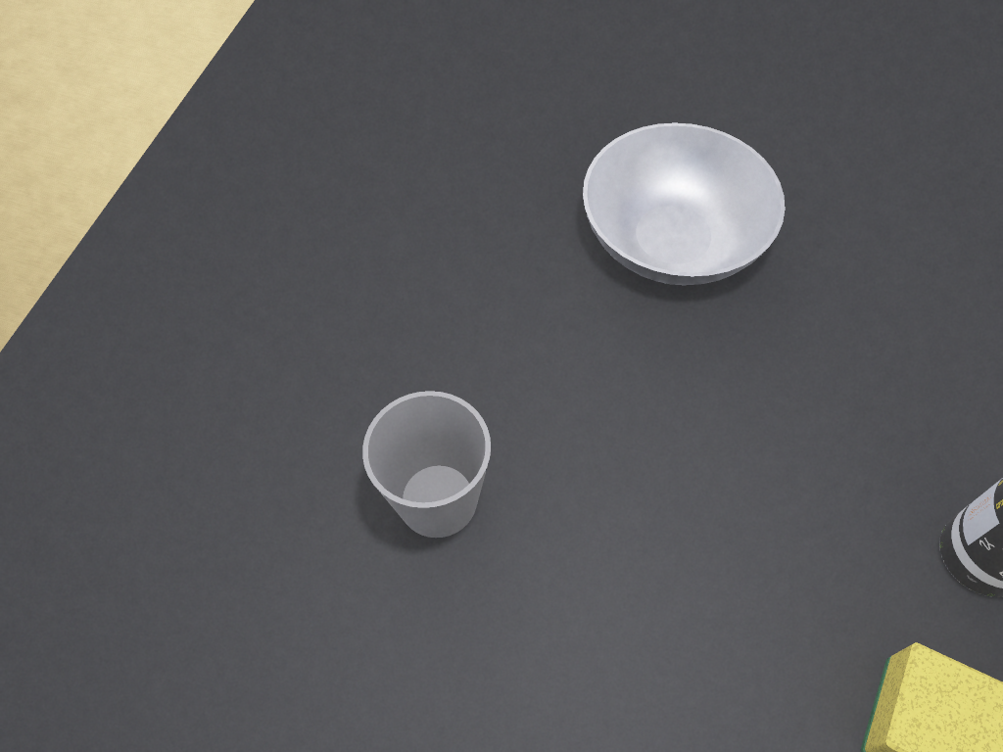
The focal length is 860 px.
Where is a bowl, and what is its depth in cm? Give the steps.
Position in the image: (683, 203)
Endpoints: (585, 204), (784, 204)
Span in pixels = 784 - 585 = 199 px
True span ≈ 14.0 cm
Depth = focal length * true span / span in pixels = 860 * 14.0 / 199 = 60.5 cm
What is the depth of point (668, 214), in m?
0.659
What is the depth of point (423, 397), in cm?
49.9
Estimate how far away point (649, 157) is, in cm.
66.0
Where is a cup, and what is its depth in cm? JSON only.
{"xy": [429, 460], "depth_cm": 55.3}
